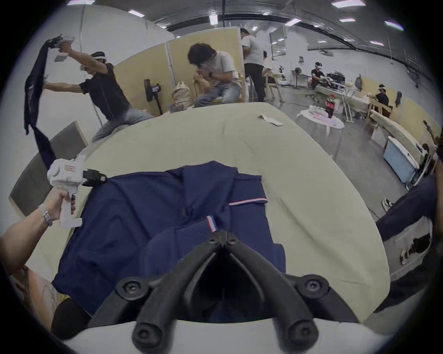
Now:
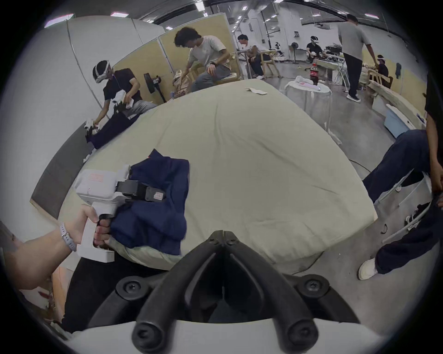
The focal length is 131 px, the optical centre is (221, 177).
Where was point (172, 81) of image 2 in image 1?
[172, 91]
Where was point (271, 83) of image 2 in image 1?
[272, 107]
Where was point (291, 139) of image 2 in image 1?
[326, 208]
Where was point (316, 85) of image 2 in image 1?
[331, 118]
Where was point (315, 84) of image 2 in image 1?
[329, 116]
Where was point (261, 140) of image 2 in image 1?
[291, 210]
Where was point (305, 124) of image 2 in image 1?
[337, 181]
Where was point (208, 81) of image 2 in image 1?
[210, 98]
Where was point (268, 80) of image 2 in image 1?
[270, 103]
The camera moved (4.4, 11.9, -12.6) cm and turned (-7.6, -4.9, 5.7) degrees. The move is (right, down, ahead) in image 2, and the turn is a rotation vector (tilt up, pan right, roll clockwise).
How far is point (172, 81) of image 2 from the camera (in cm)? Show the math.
In image 1: (172, 91)
Lens distortion: too large to triangulate
Estimated depth ≈ 159.9 cm
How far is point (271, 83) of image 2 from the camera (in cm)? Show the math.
In image 1: (272, 107)
Lens distortion: too large to triangulate
Estimated depth ≈ 212.8 cm
